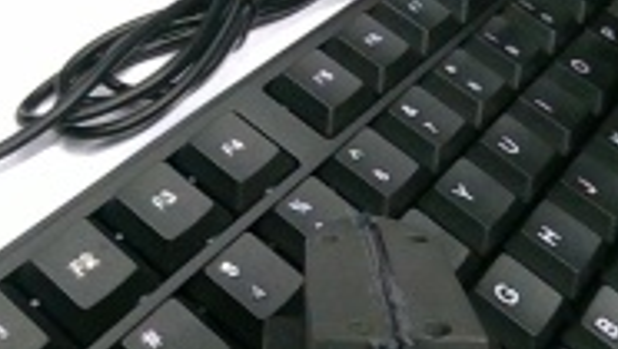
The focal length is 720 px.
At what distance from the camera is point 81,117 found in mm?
160

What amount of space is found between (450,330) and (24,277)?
0.078 meters

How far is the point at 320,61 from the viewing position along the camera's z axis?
0.164m

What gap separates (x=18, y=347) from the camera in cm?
11.1

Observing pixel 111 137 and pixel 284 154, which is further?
pixel 111 137

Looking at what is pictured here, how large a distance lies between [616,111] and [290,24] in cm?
8.8

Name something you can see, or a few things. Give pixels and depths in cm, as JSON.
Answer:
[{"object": "keys", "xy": [463, 191], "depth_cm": 14.9}]

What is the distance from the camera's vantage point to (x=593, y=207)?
0.155 meters

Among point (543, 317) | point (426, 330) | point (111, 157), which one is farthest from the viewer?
point (111, 157)

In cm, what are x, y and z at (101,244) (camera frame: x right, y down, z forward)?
(-3.6, 1.2, 12.5)

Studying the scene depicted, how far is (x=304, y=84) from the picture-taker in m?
0.159

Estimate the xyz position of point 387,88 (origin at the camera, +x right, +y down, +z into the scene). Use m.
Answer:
(0.018, -0.019, 0.168)

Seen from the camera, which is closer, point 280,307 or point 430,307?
point 430,307

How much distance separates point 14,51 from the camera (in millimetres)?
180

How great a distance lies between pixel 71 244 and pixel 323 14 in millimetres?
112

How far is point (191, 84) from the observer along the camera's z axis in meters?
0.172

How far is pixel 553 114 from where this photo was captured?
17.0 cm

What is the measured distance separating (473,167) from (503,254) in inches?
0.83
